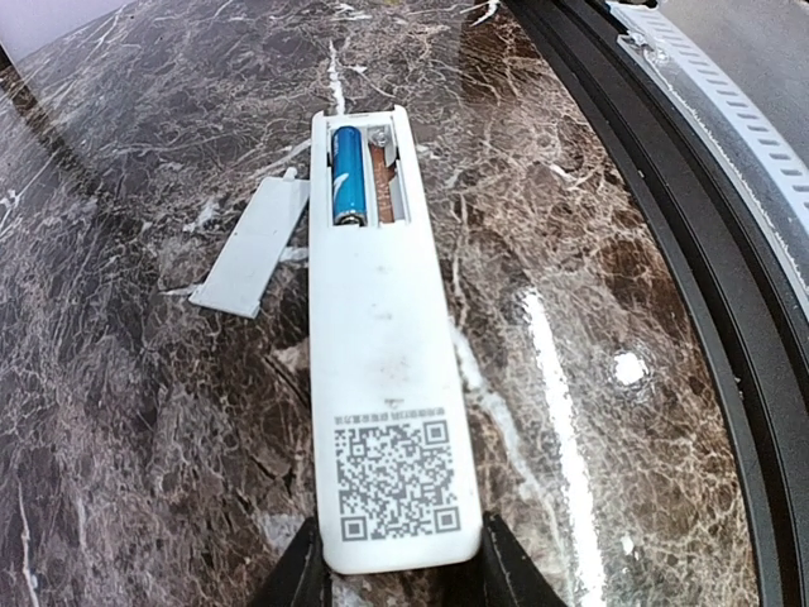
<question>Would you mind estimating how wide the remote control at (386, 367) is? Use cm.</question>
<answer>3.3 cm</answer>
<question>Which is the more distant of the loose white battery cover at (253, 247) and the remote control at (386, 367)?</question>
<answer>The loose white battery cover</answer>
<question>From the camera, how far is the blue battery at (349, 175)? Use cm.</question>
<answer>12.8 cm</answer>
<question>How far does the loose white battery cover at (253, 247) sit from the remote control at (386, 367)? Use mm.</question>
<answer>78 mm</answer>
